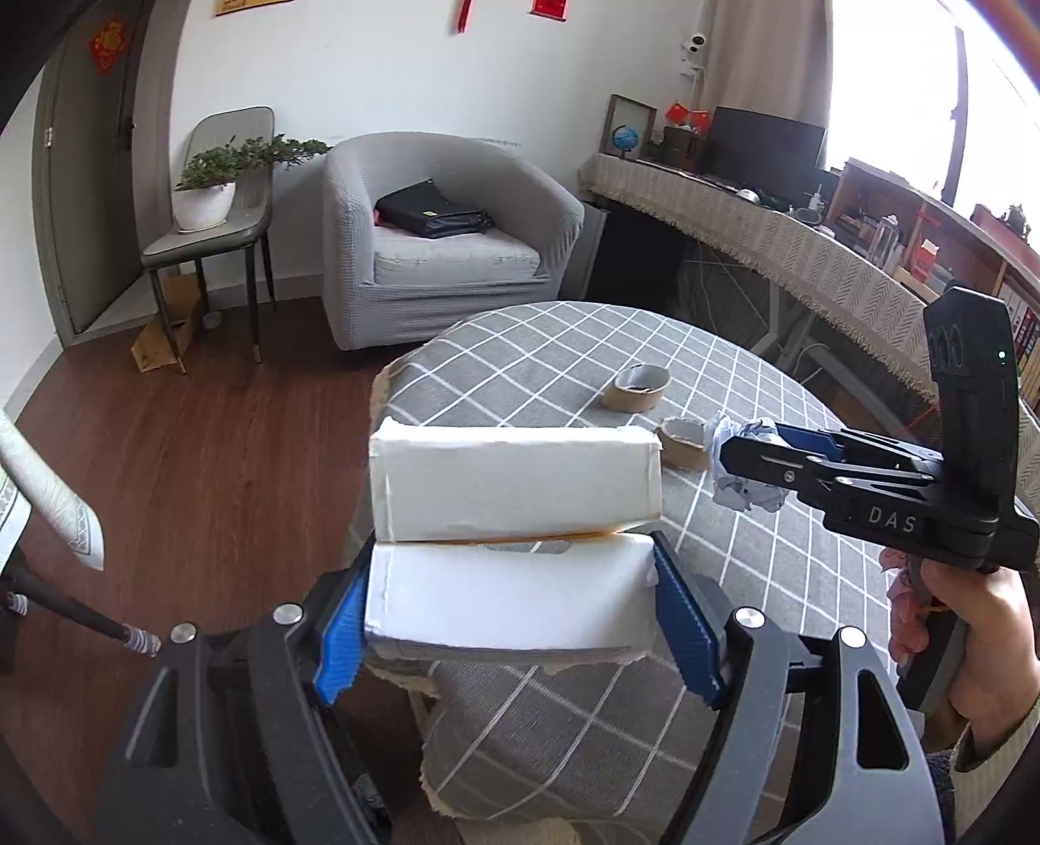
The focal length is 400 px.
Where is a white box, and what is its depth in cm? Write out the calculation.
Location: (439, 482)
Edge pixels: (371, 480), (660, 480)
Size in the image = 660 - 371 = 289 px
True size ~ 7.2 cm
Distance = focal length * true size / size in the image = 400 * 7.2 / 289 = 10.0 cm
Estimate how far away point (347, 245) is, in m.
0.781
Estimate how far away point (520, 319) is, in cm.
35.7
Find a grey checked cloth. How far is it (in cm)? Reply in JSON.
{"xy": [601, 746], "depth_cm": 11.8}
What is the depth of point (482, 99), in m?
1.113
